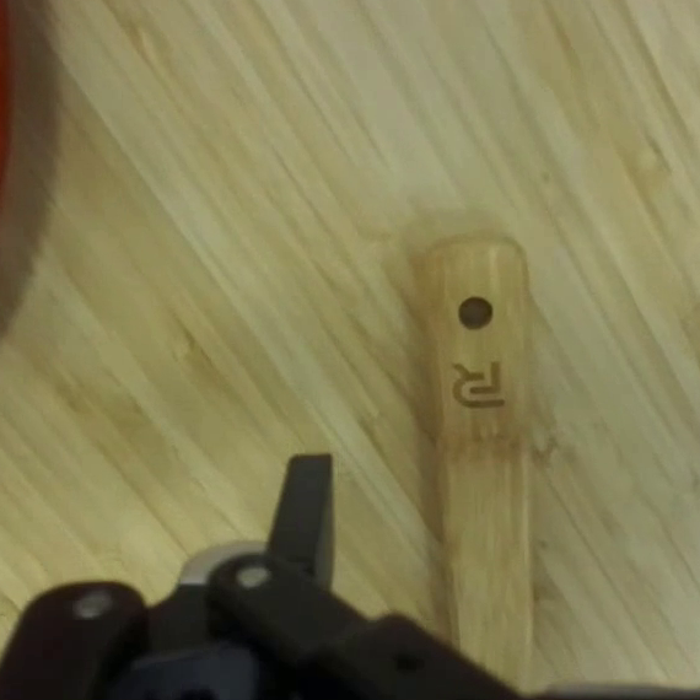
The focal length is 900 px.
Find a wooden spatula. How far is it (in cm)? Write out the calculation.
Location: (473, 265)
Opposite edges: (438, 465), (525, 458)
Size in pixels = √((525 - 438)² + (465 - 458)²) = 87 px
Physical size ≈ 2.2 cm
Depth = focal length × physical size / size in pixels = 900 × 2.2 / 87 = 22.8 cm
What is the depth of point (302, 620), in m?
0.104
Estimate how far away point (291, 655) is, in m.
0.098
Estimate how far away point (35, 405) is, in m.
0.236
